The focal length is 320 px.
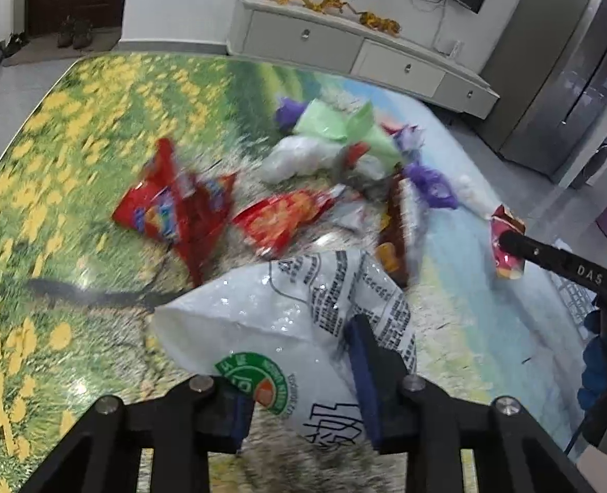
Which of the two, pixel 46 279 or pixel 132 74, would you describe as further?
pixel 132 74

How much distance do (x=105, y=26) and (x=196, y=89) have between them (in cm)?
214.3

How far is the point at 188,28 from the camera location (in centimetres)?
134.3

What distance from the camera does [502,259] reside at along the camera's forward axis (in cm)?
23.5

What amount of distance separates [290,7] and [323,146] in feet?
4.661

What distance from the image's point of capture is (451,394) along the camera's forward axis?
181 mm

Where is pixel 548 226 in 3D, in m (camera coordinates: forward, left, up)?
(1.574, -1.538, 0.117)

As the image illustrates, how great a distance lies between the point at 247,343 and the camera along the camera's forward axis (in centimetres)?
8.6

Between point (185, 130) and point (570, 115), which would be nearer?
point (185, 130)

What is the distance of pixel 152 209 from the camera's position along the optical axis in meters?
0.178

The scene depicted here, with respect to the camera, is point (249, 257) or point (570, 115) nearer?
point (249, 257)

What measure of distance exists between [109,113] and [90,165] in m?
0.084

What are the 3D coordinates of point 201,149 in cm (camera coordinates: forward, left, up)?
(25.9, 8.8, 8.3)

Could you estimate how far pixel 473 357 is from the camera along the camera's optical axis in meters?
0.205

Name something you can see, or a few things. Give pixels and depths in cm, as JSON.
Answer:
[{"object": "white printed plastic bag", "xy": [292, 321], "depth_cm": 9.3}]

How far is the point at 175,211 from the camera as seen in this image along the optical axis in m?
0.152

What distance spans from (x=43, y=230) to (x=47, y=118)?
0.521ft

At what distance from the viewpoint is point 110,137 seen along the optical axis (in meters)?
0.237
